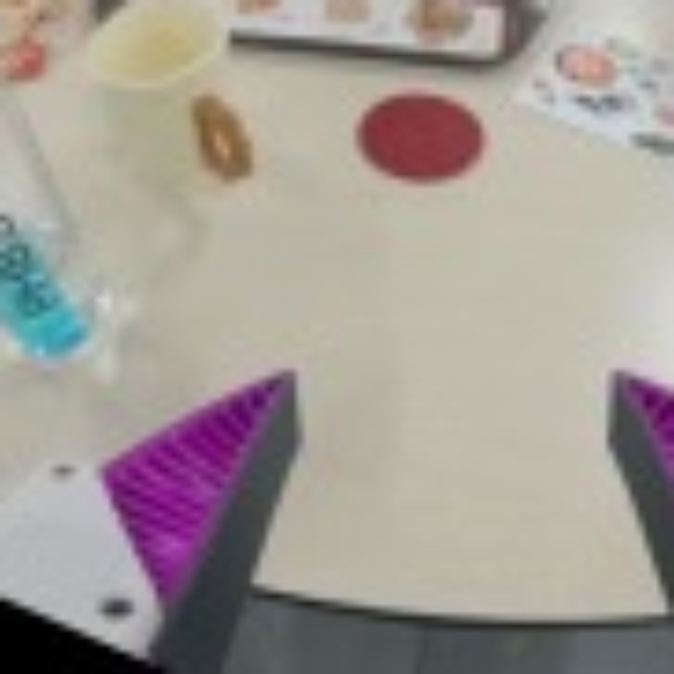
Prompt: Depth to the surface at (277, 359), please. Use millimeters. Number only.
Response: 360

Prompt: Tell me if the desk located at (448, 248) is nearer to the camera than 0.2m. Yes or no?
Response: no

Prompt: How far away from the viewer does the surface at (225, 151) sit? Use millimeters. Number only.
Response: 369

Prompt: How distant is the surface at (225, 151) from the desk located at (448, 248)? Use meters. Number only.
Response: 0.147

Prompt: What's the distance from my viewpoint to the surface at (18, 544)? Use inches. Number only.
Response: 3.4

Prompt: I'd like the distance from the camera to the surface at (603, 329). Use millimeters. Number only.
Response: 357

